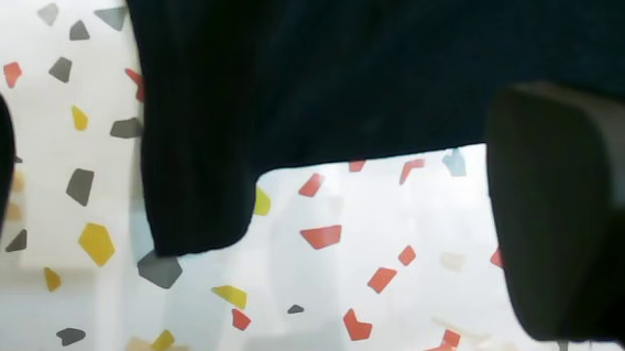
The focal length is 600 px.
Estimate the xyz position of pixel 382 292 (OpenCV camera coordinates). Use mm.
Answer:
(24, 41, 218)

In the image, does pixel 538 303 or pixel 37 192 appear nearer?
pixel 538 303

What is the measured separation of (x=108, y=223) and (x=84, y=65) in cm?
5.3

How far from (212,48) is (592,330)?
5.78 inches

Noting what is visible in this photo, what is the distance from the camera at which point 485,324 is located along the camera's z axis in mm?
223

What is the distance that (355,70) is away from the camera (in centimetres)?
20.2

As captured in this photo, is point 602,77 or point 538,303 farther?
point 602,77

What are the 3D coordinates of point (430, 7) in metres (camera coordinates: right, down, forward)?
(0.039, -0.057, 0.203)

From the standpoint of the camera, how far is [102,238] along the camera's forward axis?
19.8 centimetres

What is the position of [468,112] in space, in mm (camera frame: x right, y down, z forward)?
(53, -22, 213)

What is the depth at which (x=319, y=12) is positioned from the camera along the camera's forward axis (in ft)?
0.64

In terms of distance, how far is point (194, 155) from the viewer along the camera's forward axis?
197 mm

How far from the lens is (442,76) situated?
0.21m

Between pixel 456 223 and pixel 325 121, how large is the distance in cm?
6.1

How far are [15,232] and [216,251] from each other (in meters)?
0.07

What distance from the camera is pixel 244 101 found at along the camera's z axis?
0.20m

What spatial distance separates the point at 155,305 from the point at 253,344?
37 mm

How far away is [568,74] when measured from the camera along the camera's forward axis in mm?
217

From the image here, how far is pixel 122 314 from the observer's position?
0.20 meters

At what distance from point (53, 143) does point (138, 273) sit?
5.2 centimetres
